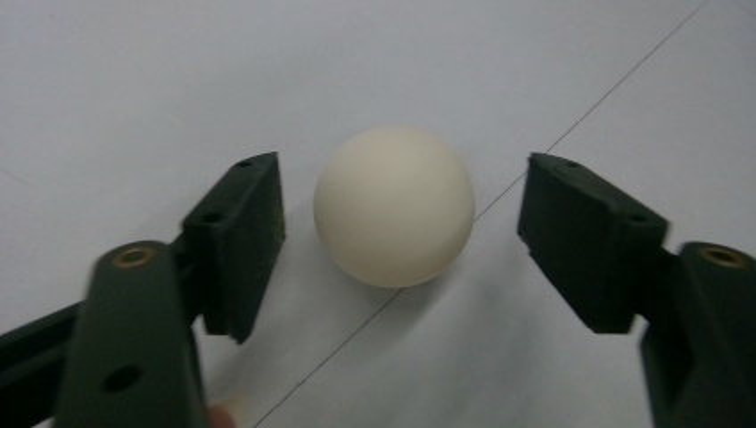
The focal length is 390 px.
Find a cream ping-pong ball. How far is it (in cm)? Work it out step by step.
Location: (394, 197)
Opposite edges: (314, 206), (473, 206)
Size in the image = 473 - 314 = 159 px
Physical size ≈ 3.7 cm
Depth = focal length × physical size / size in the image = 390 × 3.7 / 159 = 9.1 cm
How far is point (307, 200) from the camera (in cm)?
11.5
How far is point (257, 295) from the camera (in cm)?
7.9
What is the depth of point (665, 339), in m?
0.061
